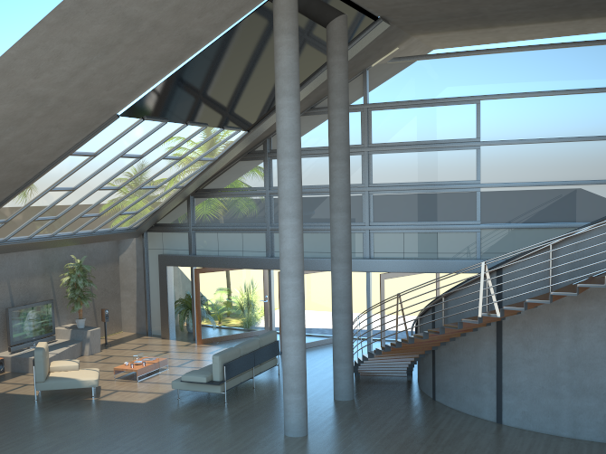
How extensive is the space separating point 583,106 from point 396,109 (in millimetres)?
3837

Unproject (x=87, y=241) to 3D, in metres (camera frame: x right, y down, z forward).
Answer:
(-5.31, 0.34, 19.46)

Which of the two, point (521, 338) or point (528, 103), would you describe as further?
point (528, 103)

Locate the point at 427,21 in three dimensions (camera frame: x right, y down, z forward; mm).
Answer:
(2434, -4045, 16283)

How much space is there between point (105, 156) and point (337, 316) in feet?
17.3

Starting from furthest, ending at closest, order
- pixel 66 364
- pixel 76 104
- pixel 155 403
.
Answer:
1. pixel 66 364
2. pixel 155 403
3. pixel 76 104

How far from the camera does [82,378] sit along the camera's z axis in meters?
15.0

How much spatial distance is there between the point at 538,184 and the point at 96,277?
11509mm

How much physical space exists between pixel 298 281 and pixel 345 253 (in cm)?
231

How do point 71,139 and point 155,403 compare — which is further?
point 155,403

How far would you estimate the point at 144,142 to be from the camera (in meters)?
15.3

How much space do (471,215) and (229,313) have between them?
6.86 m

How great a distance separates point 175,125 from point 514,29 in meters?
7.56

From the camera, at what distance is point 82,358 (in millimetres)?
18846

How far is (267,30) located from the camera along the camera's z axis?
43.7 ft

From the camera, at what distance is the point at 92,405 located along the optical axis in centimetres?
1457

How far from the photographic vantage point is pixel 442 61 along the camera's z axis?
1781 centimetres

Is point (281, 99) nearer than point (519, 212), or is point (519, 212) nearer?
point (281, 99)

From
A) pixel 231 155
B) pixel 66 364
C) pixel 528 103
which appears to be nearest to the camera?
pixel 66 364

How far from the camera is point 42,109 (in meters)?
11.9

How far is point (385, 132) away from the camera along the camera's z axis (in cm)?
1829

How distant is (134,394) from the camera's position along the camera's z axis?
15344 mm

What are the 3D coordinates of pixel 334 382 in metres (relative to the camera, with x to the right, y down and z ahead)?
(0.58, 2.88, 14.81)
